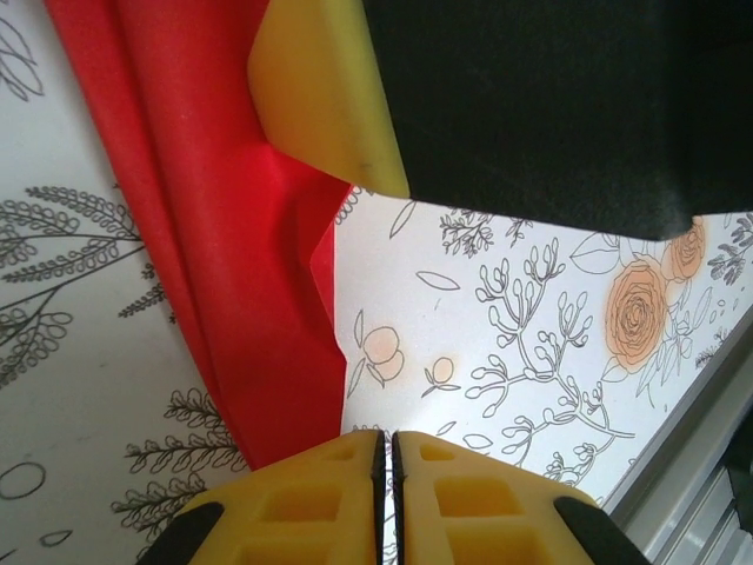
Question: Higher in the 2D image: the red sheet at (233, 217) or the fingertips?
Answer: the red sheet at (233, 217)

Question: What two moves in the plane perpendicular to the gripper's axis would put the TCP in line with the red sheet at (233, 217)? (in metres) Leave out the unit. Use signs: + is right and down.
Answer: [-0.029, -0.046]

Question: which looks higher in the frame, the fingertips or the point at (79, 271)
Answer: the point at (79, 271)

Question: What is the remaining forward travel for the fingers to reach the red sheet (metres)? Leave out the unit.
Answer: 0.011

